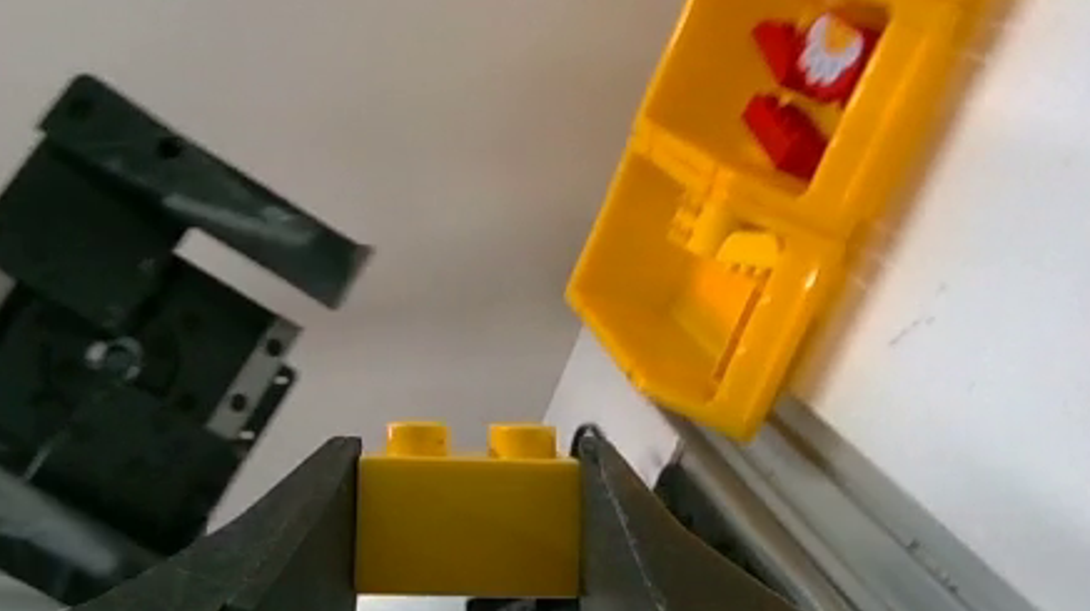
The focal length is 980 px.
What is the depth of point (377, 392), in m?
0.78
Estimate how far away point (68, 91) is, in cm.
27.4
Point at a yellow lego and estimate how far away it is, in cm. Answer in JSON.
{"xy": [450, 522], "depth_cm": 13.3}
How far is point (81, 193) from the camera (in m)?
0.28
